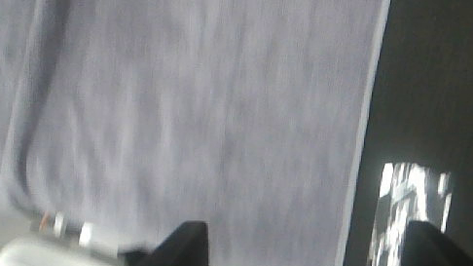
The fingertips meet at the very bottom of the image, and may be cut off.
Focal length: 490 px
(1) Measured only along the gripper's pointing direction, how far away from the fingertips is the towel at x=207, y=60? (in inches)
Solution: 9.3 inches
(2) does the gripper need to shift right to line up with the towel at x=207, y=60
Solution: no
